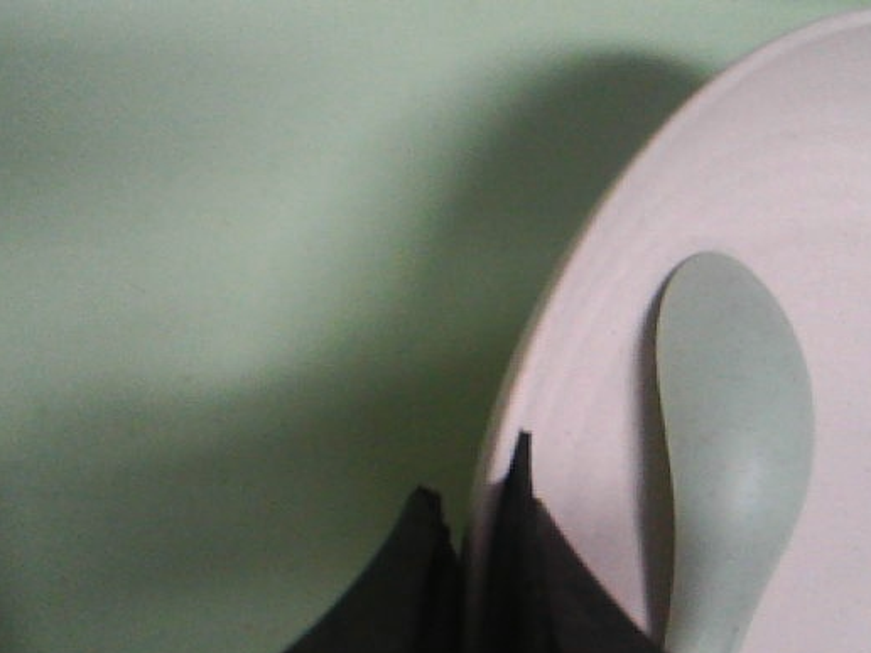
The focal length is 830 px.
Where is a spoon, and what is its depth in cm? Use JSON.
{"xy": [736, 395], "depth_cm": 17.5}
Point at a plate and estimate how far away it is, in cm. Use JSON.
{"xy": [848, 161], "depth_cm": 18.8}
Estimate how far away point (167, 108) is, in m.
0.15
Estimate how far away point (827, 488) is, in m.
0.20
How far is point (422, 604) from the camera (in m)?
0.09
